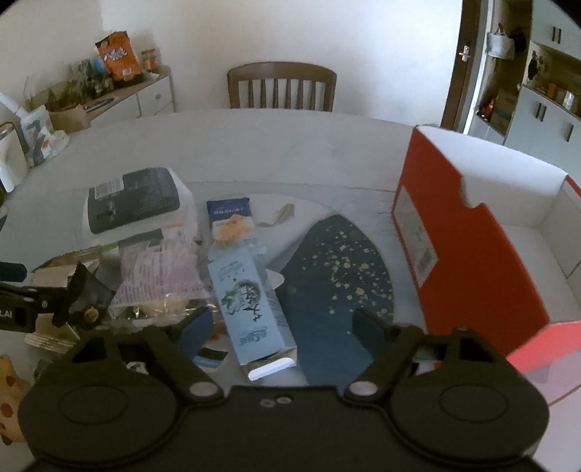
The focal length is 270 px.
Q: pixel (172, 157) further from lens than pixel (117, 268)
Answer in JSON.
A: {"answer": true}
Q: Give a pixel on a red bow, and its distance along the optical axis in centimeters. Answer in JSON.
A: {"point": null, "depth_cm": null}
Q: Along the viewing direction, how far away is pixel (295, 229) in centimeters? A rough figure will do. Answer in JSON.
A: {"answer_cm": 27}
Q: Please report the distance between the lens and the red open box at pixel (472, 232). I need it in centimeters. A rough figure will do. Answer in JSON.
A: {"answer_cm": 14}
